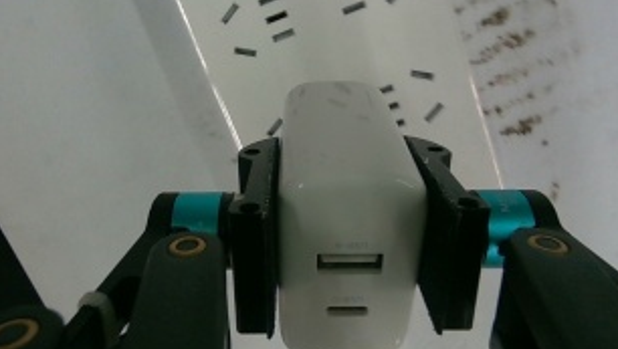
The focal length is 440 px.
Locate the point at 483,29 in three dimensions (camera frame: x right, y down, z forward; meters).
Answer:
(0.068, -0.056, 0.169)

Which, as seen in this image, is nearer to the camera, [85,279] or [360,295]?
[360,295]

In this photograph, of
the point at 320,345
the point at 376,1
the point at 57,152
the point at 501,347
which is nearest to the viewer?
the point at 501,347

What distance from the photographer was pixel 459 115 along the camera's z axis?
0.497ft

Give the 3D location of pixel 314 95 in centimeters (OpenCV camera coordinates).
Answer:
(0.1, -2.3, 12.6)

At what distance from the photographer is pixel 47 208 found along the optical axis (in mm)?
200

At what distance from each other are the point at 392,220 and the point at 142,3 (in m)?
0.142

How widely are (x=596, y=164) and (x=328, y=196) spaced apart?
0.499 ft

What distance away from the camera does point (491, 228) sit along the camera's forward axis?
3.32 inches

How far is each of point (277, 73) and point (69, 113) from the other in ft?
0.330

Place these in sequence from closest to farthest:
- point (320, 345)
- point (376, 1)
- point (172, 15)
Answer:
point (320, 345) < point (376, 1) < point (172, 15)

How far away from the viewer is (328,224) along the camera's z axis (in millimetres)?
86

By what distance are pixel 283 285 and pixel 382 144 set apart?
0.036 metres

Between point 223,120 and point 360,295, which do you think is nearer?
point 360,295

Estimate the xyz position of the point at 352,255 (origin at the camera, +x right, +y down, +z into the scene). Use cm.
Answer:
(0.9, 1.6, 8.9)

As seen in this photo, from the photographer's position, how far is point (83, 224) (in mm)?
202

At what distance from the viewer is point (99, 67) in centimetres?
17.9

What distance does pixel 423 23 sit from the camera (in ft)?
0.468

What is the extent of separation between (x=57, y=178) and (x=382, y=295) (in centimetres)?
16.7

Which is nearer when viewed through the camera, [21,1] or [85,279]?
[21,1]

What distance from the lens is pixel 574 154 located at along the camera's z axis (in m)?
0.182

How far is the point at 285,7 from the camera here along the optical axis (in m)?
0.143

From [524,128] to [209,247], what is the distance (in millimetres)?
153
